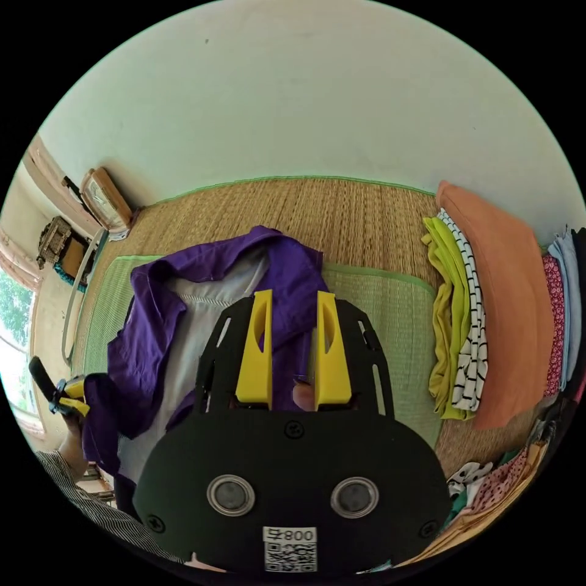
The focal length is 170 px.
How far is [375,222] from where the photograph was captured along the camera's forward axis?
275mm

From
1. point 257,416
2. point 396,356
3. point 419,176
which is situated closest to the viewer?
point 257,416

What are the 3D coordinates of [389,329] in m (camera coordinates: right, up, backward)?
(0.129, -0.045, -0.214)

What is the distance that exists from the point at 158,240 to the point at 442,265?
0.658 meters

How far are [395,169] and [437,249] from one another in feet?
0.655

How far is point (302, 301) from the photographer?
0.715ft

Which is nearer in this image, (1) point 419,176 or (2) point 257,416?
(2) point 257,416

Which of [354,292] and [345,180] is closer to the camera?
[354,292]

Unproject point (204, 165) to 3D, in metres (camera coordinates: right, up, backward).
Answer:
(-0.239, 0.341, -0.330)

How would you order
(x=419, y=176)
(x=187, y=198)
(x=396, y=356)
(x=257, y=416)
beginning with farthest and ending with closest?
(x=187, y=198), (x=419, y=176), (x=396, y=356), (x=257, y=416)

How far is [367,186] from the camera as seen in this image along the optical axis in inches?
11.90

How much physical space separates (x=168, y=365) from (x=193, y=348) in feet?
0.244

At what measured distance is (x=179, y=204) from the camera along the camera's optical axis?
413 mm

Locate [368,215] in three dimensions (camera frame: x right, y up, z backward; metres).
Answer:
(0.135, 0.151, -0.282)

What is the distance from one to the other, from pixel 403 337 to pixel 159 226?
67.4 centimetres

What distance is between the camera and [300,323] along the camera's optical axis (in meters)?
0.215

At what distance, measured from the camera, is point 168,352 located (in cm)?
25.5

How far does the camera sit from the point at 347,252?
0.874 feet

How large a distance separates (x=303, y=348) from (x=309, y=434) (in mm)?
171

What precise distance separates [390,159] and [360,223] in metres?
0.162

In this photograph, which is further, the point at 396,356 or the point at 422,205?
the point at 422,205

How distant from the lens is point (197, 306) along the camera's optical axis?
0.893 feet

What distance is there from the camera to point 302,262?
0.716 ft
